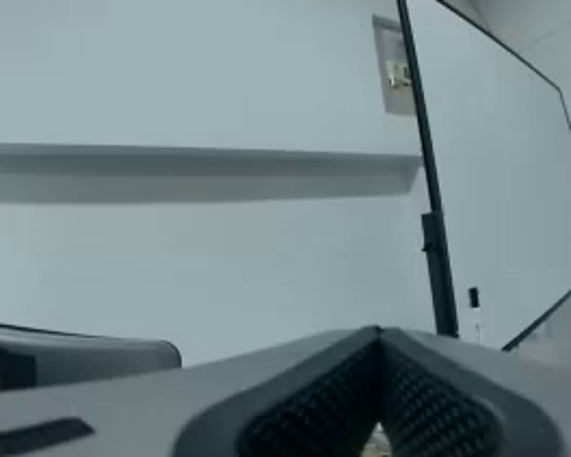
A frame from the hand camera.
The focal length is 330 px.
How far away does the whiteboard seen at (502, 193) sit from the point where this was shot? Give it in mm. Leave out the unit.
655

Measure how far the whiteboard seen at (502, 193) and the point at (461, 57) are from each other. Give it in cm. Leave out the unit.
36.3

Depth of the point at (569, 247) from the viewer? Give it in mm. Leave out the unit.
872

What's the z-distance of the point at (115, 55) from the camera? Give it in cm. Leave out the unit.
99.9

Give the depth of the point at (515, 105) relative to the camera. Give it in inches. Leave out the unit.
31.0

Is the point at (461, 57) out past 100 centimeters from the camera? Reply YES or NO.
NO

